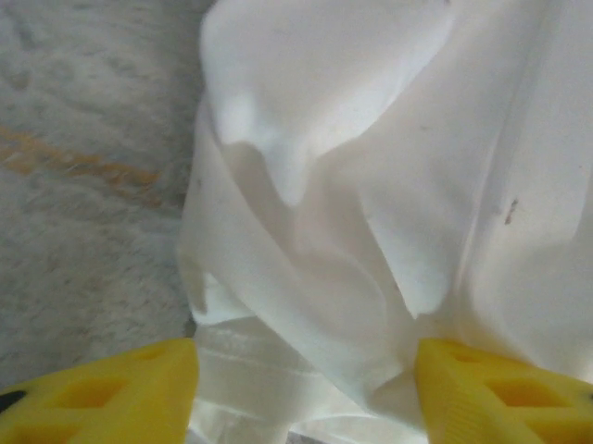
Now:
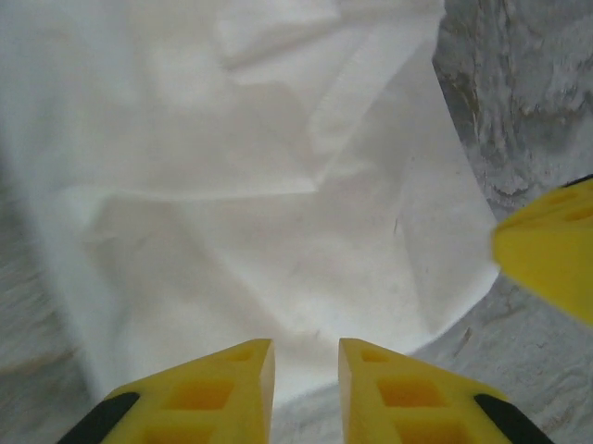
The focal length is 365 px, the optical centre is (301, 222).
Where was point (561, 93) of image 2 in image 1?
out of view
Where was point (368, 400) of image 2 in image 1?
on the gripper
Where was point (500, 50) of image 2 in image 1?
out of view
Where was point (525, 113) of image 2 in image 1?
out of view
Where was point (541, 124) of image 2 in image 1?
out of view
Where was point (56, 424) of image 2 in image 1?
out of view
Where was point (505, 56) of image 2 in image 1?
out of view
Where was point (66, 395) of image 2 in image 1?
out of view
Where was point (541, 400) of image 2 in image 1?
out of view
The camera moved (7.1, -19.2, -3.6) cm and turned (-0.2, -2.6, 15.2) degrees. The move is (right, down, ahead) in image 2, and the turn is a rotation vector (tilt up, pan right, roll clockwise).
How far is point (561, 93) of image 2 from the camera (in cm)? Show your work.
In image 1: out of view, so can't triangulate
Depth ≈ 30.4 cm
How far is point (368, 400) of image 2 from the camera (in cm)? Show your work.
In image 1: it moves with the camera, so can't triangulate
Depth ≈ 6.2 cm
